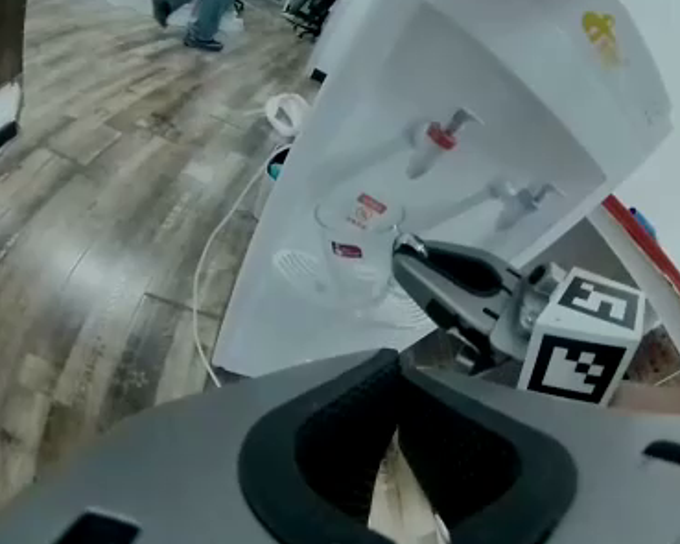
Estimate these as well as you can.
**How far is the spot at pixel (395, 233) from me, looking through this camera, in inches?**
12.0in

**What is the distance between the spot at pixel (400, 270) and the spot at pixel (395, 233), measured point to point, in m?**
0.092m

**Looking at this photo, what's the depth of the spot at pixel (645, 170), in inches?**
22.2in

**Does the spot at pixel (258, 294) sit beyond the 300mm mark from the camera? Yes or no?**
yes

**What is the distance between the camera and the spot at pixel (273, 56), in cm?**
197.3cm

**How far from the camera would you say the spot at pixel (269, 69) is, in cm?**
176.8cm

